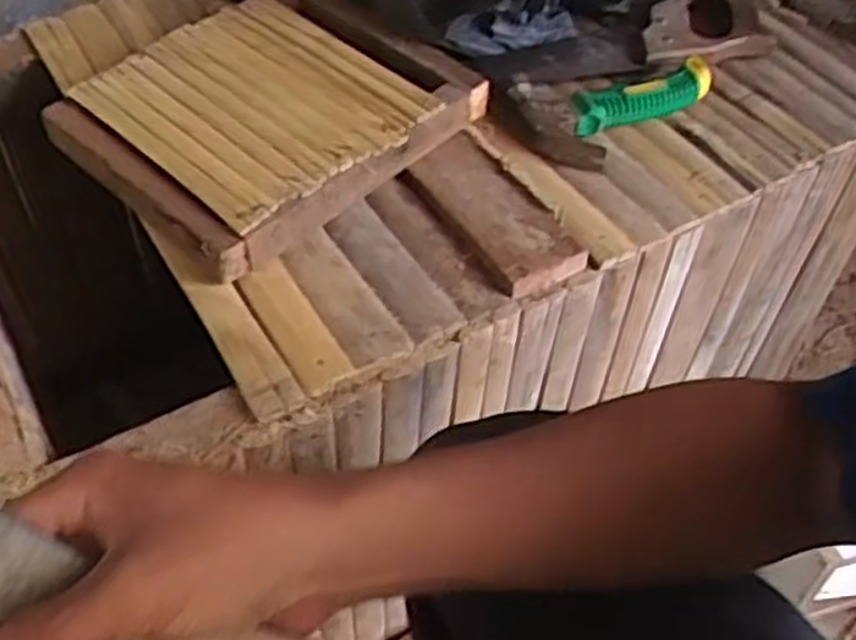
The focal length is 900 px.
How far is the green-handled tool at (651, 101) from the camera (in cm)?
67.7
